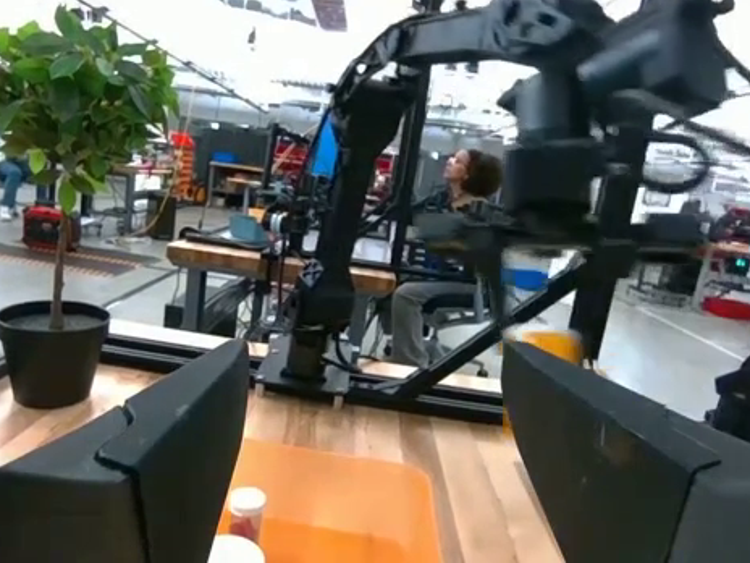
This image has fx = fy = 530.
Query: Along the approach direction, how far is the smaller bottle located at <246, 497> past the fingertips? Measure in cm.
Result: About 21.5 cm.
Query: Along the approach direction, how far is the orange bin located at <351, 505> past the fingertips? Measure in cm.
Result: About 27.3 cm.
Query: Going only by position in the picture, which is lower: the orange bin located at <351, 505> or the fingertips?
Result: The orange bin located at <351, 505>.
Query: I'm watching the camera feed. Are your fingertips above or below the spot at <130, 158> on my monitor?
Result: Below.
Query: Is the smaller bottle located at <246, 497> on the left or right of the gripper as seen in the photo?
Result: Left.
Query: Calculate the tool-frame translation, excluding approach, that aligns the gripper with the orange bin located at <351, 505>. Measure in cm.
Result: Right: 0.1 cm; down: 29.7 cm.
